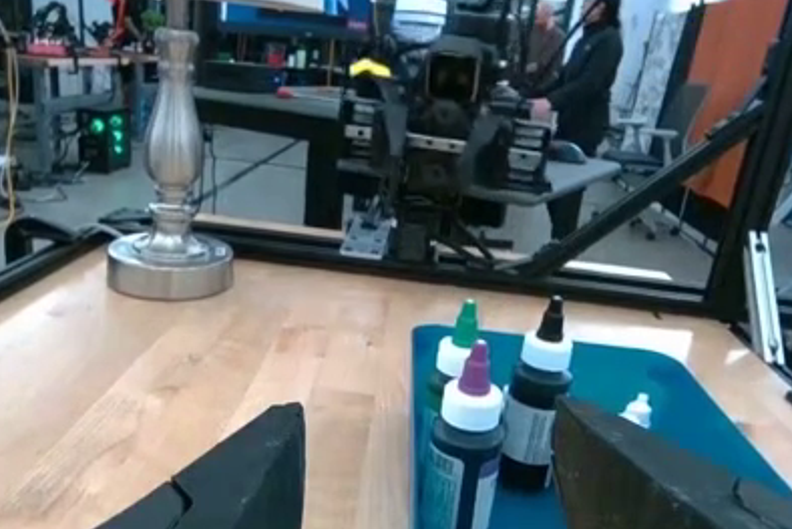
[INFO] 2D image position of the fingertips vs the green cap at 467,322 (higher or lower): lower
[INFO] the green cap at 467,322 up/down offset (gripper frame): 7 cm down
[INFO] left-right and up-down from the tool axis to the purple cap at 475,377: 4 cm right / 8 cm down
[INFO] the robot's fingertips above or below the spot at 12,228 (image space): below
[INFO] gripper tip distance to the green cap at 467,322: 24 cm
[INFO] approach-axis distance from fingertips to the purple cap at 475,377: 18 cm
